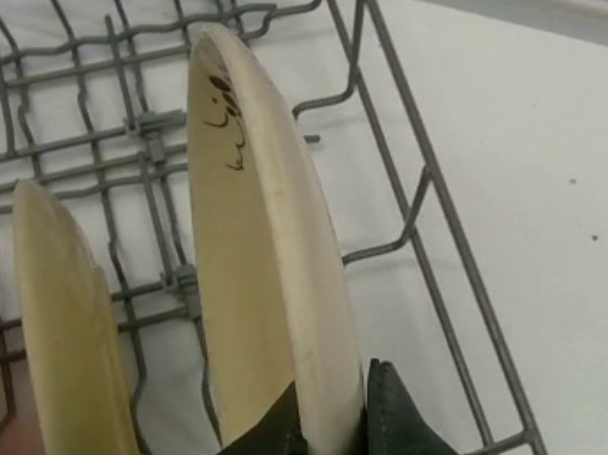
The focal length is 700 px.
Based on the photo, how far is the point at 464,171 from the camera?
354 mm

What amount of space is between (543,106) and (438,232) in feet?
0.32

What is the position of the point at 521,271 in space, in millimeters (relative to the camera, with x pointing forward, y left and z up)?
(332, -106, -21)

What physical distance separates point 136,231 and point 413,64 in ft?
0.56

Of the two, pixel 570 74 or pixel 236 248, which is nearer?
pixel 236 248

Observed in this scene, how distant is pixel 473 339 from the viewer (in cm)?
31.8

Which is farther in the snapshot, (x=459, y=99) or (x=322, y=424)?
(x=459, y=99)

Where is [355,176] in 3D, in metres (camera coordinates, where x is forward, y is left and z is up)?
(0.353, -0.027, 0.025)

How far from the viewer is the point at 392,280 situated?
1.087 ft

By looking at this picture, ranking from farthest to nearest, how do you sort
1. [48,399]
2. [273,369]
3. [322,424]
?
[273,369]
[48,399]
[322,424]

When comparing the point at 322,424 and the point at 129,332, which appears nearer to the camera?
the point at 322,424

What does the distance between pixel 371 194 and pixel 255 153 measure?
0.747 feet

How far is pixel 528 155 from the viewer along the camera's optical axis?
35.7cm

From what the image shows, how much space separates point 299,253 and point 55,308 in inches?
3.71

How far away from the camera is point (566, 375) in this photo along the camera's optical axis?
311 millimetres

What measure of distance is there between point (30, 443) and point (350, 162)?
0.645 feet

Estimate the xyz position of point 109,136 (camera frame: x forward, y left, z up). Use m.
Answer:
(0.357, 0.095, 0.044)

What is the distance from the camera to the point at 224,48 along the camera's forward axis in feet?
0.49

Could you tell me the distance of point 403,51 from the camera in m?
0.38

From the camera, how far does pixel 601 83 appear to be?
0.38 meters

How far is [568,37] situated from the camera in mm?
388

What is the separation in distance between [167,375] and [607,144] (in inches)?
9.92

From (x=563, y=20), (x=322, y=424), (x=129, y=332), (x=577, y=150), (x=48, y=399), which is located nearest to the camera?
(x=322, y=424)
